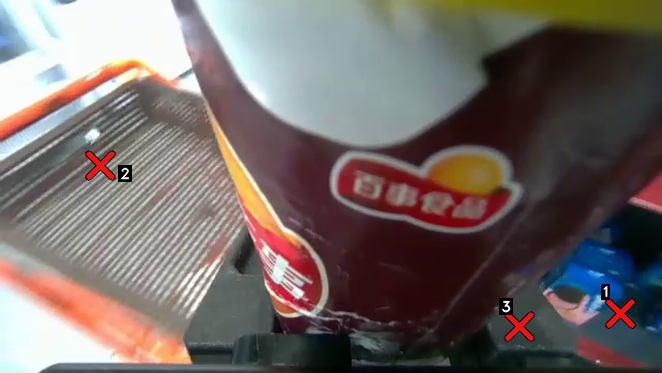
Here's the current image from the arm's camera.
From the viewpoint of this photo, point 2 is 58.6 cm away.
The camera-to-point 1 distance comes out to 76.5 cm.
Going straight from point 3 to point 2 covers 67.6 cm.
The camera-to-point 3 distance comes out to 7.2 cm.
